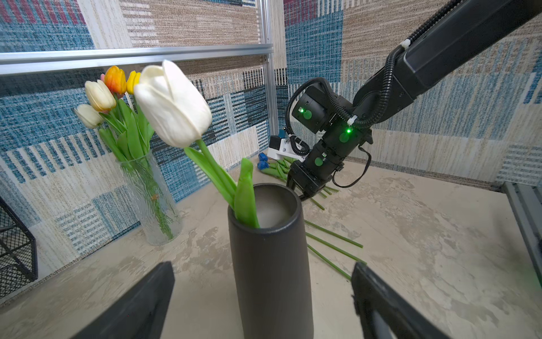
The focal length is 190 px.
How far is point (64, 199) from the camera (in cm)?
42.6
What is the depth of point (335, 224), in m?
0.434
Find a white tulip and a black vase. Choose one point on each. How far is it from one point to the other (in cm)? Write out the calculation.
White tulip: at (172, 115), depth ≈ 10.4 cm
Black vase: at (270, 257), depth ≈ 16.1 cm
Gap across the image ≈ 11.3 cm
Depth gap = 16.1 - 10.4 = 5.7 cm
Straight-line distance = √(gap across the image² + depth gap²) = √(11.3² + 5.7²) = 12.7 cm
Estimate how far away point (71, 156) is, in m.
0.422
